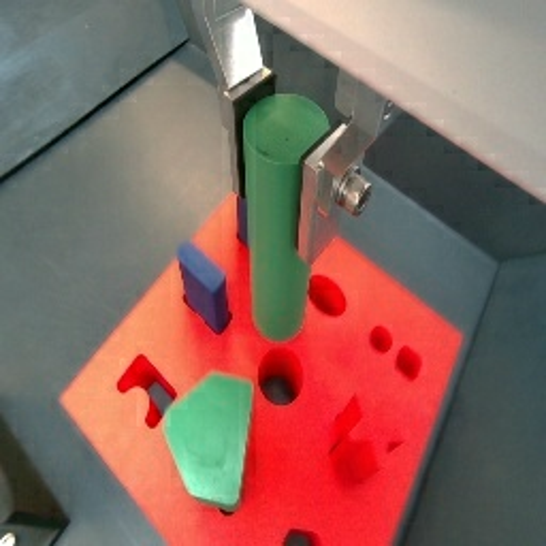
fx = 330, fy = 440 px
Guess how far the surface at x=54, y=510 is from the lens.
around 24.5cm
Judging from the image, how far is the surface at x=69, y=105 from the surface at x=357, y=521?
around 47.4cm
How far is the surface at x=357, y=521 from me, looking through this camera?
around 22.2cm
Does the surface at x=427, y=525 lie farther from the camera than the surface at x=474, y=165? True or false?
false
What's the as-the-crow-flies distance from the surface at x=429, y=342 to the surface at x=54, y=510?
around 31.0cm
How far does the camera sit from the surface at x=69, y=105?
around 42.6cm
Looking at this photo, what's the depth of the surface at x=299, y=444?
around 24.0cm
